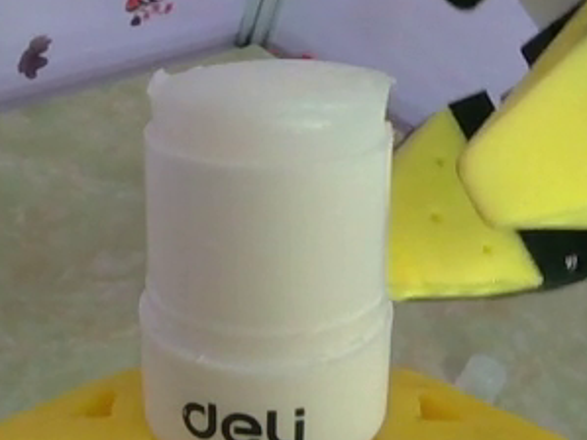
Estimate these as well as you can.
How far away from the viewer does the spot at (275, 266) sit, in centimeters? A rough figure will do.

It's 7 centimeters away.

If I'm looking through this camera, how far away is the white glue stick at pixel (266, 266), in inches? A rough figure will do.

It's about 3 inches away.

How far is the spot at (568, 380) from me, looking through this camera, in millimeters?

About 573 millimeters from the camera.

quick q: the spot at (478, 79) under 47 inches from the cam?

yes

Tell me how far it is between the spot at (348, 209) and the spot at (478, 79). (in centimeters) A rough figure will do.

About 76 centimeters apart.

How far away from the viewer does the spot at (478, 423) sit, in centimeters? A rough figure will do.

8 centimeters.

